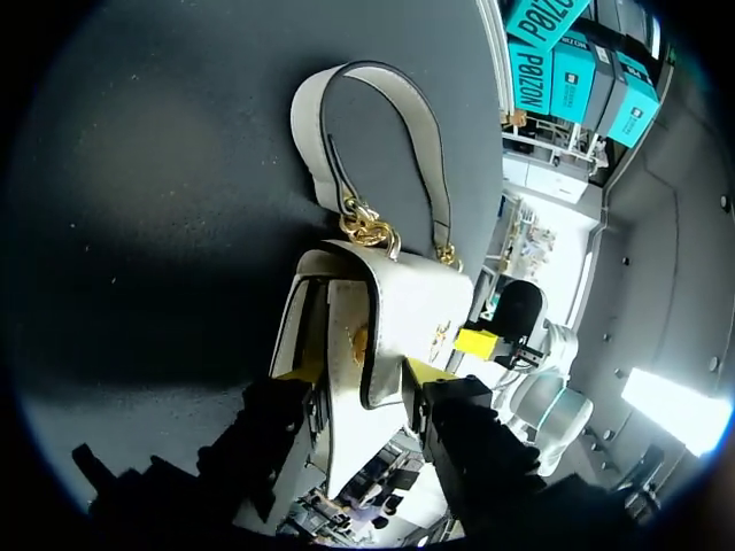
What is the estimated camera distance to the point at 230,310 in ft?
0.259

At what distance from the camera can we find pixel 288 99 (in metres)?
0.066

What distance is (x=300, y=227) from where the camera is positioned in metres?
0.095

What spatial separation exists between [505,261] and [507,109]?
13.849ft

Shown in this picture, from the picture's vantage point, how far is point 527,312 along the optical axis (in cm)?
25.5

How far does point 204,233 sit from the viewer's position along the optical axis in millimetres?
63

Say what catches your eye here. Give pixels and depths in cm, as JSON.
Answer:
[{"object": "strap", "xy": [307, 127], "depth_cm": 6.8}]

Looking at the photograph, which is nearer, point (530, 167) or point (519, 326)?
point (519, 326)

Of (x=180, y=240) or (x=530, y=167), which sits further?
(x=530, y=167)

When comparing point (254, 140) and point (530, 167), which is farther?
point (530, 167)

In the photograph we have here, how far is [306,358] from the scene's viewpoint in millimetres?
94

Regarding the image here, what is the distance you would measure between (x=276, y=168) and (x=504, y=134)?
161.59 inches

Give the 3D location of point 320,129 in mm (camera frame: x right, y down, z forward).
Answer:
(-15, -46, 67)

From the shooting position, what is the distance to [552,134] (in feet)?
7.811

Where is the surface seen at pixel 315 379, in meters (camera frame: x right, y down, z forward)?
(-0.019, 0.038, 0.081)

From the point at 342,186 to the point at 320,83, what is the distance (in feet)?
0.132

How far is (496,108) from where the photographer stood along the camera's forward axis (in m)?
0.327

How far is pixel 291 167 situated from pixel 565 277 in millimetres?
5834
